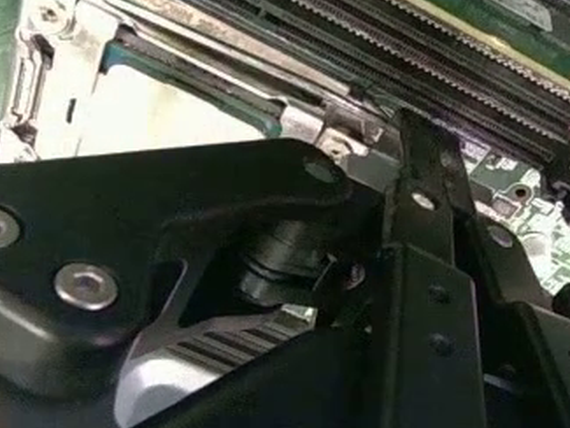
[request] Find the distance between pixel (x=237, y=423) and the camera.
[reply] 7.1 centimetres or so.
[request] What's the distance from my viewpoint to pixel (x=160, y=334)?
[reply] It's roughly 9.8 centimetres from the lens.
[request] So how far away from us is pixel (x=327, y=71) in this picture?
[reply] That's 15.7 centimetres.
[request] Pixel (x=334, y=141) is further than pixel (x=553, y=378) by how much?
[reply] My estimate is 7.8 centimetres.
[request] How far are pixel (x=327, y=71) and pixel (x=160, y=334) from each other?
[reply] Straight line: 8.1 centimetres.
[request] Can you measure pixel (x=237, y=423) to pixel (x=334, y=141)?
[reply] The distance is about 10.0 centimetres.
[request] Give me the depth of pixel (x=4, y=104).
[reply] I'd estimate 17.9 centimetres.
